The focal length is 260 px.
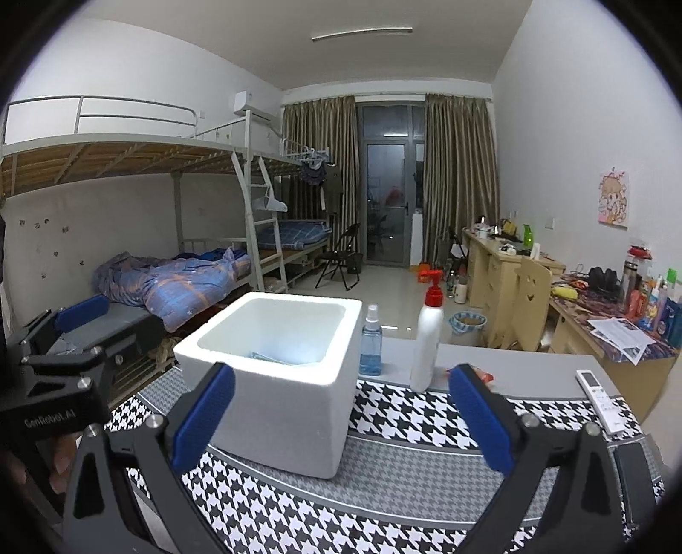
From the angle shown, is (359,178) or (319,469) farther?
(359,178)

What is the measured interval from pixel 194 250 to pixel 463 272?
3.017 m

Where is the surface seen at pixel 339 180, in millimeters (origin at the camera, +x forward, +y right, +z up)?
(3623, -35, 1612)

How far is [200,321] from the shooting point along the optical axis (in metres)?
1.785

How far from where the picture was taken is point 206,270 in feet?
4.945

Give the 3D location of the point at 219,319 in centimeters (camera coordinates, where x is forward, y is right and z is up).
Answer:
(29.6, -15.0, -3.6)

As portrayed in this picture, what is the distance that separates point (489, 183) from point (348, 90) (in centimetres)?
259.6

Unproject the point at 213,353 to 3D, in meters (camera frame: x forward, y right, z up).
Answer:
(0.226, -0.124, -0.061)

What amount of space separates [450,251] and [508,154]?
157.9 cm

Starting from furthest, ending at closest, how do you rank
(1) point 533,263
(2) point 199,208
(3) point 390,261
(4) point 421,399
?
(3) point 390,261, (2) point 199,208, (1) point 533,263, (4) point 421,399

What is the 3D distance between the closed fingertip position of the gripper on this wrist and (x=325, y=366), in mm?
93

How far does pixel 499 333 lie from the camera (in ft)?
5.467

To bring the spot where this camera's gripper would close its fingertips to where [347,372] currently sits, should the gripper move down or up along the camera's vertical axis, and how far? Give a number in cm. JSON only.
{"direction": "down", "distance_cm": 4.7}

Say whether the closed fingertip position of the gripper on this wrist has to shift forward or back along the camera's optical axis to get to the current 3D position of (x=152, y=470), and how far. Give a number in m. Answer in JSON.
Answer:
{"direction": "back", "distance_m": 0.085}

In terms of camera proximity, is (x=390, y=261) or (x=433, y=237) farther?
(x=390, y=261)

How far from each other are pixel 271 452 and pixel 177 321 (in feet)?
4.209

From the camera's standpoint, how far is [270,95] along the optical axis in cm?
328.4

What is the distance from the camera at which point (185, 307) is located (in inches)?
49.12

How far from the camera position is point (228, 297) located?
2359 mm

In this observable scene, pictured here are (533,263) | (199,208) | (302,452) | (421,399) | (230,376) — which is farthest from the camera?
(199,208)

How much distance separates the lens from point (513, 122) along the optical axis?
2118 mm

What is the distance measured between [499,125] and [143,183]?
4389 mm

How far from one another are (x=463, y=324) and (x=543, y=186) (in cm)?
154.2

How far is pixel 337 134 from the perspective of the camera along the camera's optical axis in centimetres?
351.5

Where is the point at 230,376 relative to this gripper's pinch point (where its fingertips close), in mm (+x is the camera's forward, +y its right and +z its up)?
(-26, -50, -1)

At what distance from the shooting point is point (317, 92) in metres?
3.393

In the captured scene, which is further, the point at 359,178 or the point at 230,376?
the point at 359,178
